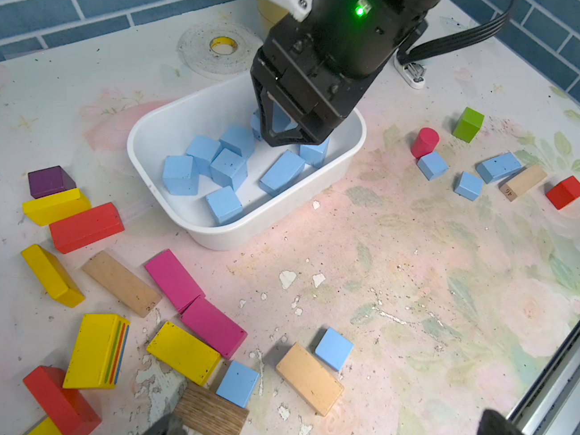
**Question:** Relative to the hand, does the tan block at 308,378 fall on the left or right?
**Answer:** In this image, the tan block at 308,378 sits on the gripper's left.

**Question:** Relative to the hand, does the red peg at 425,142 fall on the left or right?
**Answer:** In this image, the red peg at 425,142 sits on the gripper's right.

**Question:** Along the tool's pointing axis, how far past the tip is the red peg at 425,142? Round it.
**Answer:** The forward offset of the red peg at 425,142 from the gripper's fingertips along the gripper's pointing direction is 36 cm.

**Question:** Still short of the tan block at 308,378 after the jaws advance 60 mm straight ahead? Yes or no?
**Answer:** Yes

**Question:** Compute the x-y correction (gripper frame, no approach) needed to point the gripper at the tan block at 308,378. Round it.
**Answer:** The in-plane displacement from the gripper axis to the tan block at 308,378 amounts to 2 cm left and 13 cm down.

